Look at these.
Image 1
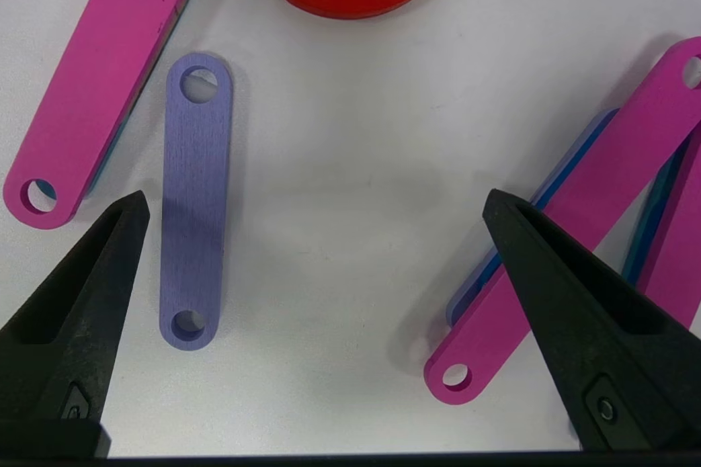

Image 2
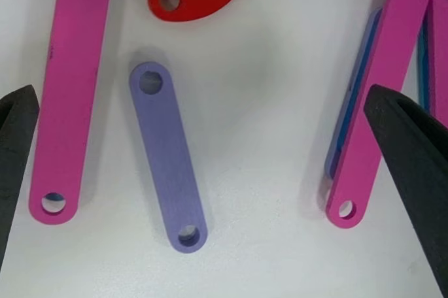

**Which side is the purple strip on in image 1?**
left

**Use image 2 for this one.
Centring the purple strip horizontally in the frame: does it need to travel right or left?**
right

